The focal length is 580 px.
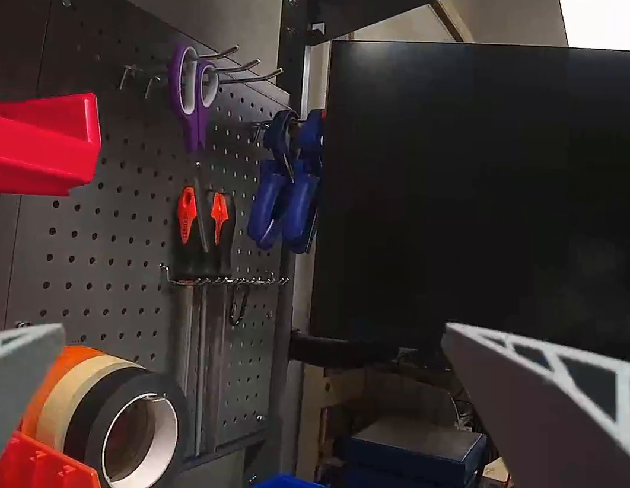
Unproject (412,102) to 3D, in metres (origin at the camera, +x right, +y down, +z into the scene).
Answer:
(0.119, -0.164, 0.674)

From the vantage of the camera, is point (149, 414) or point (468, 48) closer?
point (149, 414)

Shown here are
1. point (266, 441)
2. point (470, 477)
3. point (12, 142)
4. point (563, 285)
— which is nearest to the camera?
point (12, 142)

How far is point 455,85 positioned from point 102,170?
0.409m

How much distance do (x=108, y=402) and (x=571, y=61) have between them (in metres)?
0.597

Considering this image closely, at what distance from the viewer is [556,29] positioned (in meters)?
2.230

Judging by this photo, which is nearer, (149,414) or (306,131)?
(149,414)

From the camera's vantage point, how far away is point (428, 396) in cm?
130.2

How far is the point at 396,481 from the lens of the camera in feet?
3.451

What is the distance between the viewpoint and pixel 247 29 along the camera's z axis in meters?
0.967

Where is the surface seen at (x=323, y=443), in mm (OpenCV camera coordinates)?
(21, 409, 1203)

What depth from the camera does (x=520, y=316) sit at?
66.1 cm

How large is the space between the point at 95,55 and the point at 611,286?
1.968ft

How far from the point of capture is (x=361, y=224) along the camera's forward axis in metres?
0.683

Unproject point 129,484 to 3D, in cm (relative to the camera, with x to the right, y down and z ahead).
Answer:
(-14.6, 19.6, 45.7)

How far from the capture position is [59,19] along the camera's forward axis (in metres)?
0.490

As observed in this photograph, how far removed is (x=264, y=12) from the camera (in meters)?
1.014

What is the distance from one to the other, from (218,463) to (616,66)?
703 mm

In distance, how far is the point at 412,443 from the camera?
1092mm

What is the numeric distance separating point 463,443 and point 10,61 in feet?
3.318

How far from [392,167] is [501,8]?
6.588 feet

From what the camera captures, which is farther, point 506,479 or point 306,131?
point 506,479

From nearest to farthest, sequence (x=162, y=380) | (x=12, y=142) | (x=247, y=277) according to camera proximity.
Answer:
(x=12, y=142) < (x=162, y=380) < (x=247, y=277)
